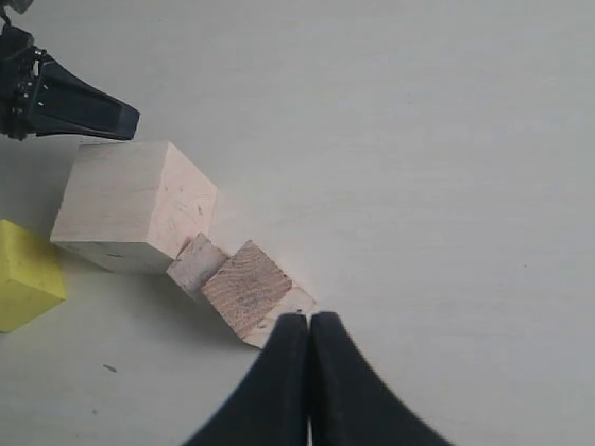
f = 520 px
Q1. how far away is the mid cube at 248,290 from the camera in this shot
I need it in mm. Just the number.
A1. 344

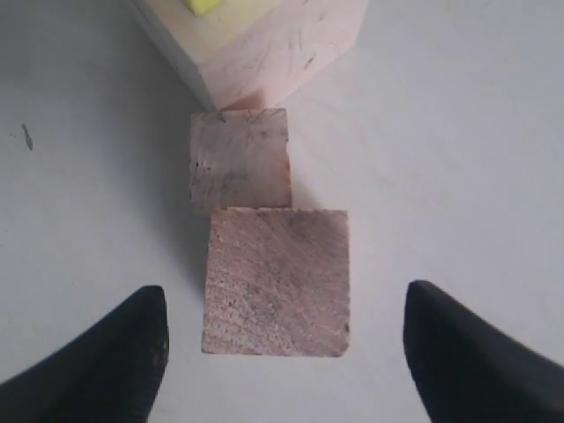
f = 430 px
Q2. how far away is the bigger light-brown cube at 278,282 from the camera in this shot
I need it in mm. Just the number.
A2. 145

